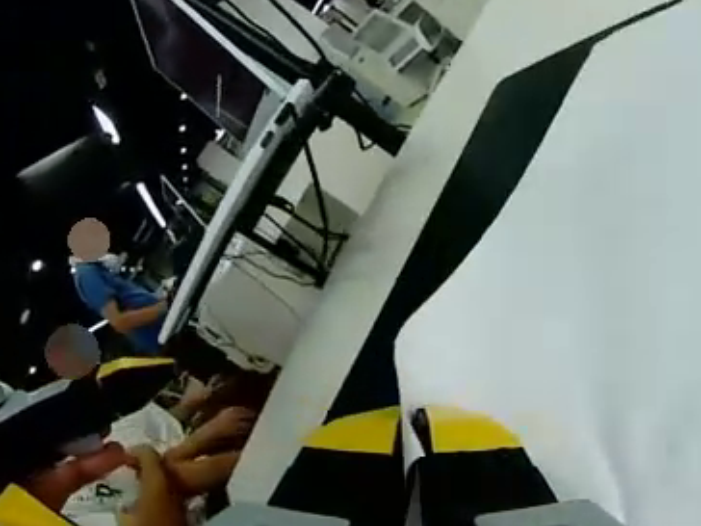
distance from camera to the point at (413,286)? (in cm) 25.1cm.
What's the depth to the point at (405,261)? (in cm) 28.1cm.
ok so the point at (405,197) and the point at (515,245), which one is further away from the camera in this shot The point at (405,197).
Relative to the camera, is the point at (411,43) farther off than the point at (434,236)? Yes.
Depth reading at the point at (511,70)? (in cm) 30.1cm.
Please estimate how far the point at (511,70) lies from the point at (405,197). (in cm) 14.7cm.
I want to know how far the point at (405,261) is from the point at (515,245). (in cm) 11.0cm.
